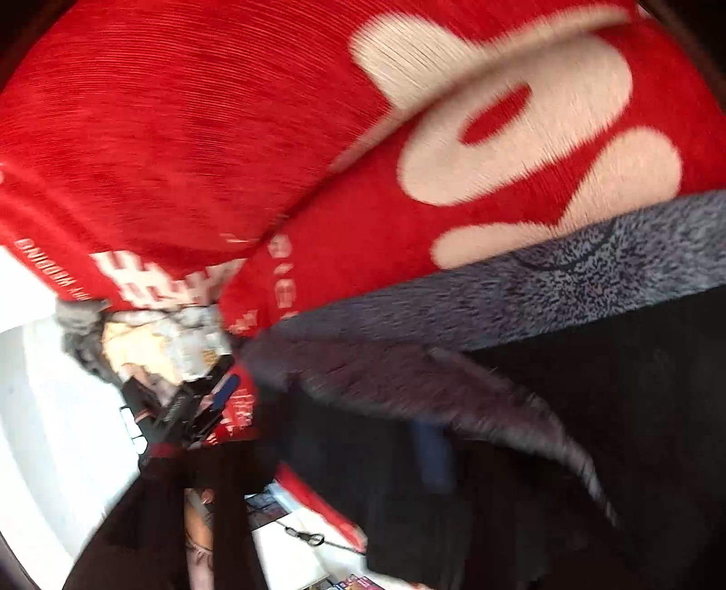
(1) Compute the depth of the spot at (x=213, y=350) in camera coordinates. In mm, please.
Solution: 572
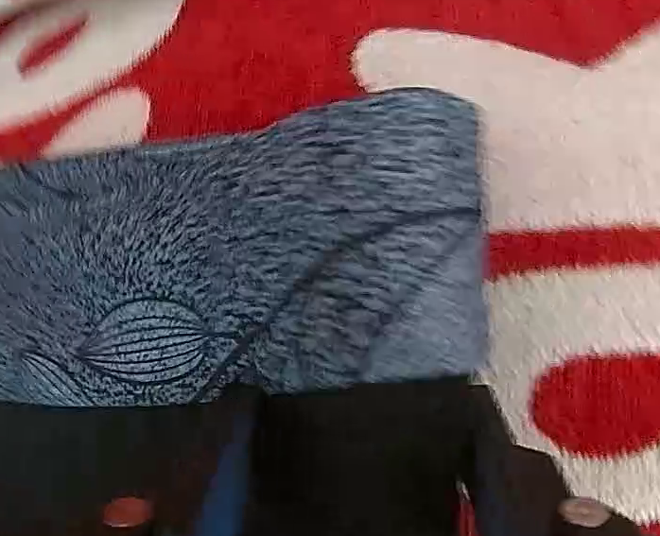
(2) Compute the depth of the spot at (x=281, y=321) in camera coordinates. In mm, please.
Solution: 131
